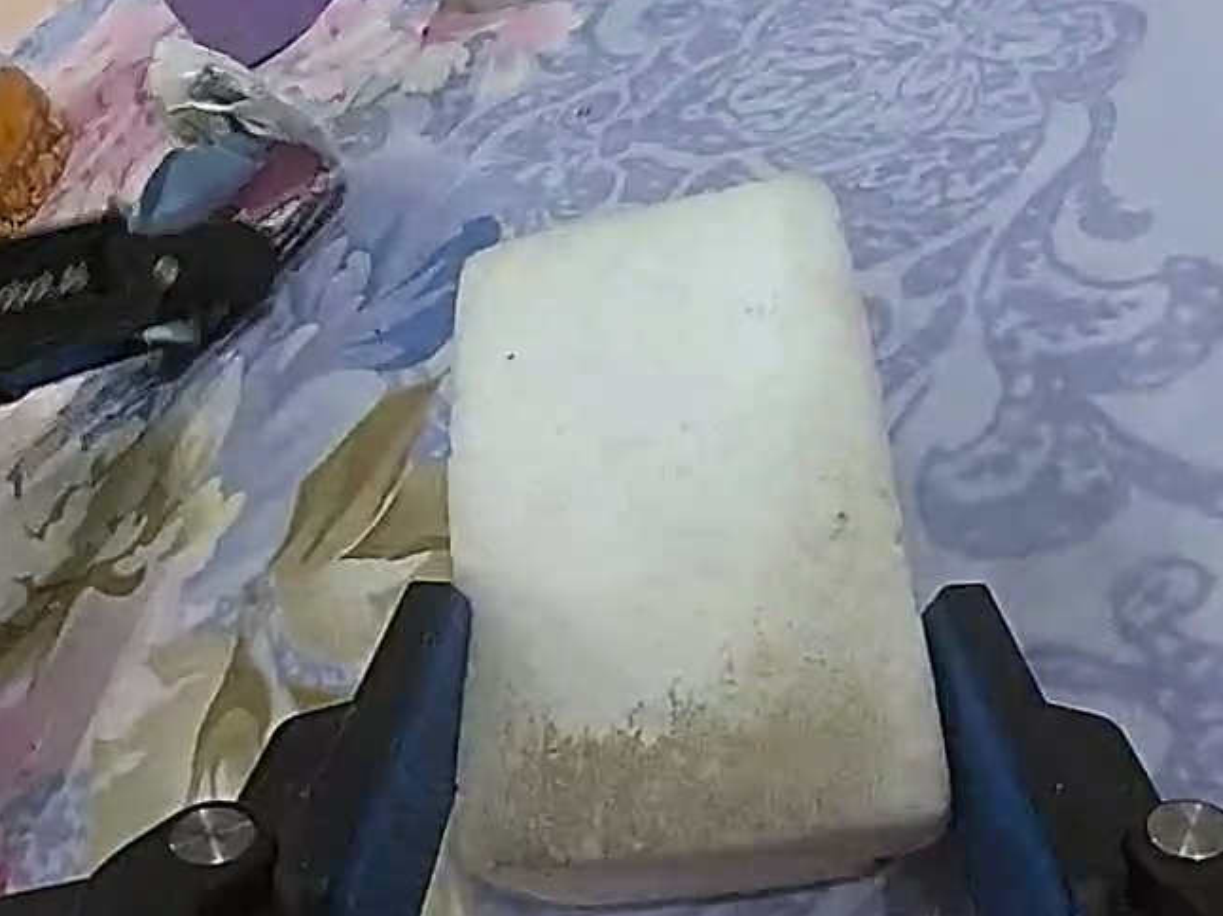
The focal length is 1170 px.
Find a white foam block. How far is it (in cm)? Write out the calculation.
Pixel: (684, 510)
Edge pixels: (462, 590), (902, 512)
Size in pixels = √((902 - 462)² + (590 - 512)²) = 447 px
Actual size ≈ 4.5 cm
Distance = focal length · actual size / size in pixels = 1170 · 4.5 / 447 = 11.8 cm
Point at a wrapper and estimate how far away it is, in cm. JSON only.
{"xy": [241, 101], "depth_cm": 25.9}
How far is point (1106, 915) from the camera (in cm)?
6.7
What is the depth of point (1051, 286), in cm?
14.9
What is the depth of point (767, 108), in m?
0.218
